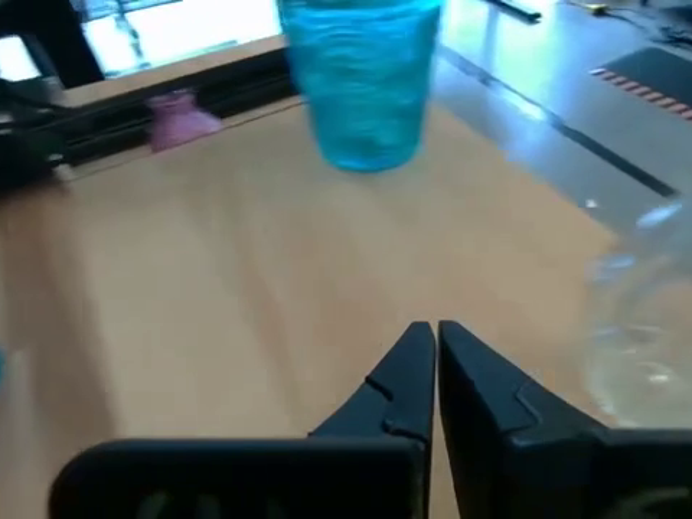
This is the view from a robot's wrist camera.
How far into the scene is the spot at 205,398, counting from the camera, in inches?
About 6.2 in.
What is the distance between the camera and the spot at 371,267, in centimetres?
It's roughly 18.9 cm from the lens.
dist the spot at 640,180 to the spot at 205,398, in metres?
1.917 m
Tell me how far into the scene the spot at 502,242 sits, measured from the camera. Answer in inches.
About 7.5 in from the camera.
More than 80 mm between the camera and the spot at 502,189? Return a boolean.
True
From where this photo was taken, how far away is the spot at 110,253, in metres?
Its depth is about 0.209 m.
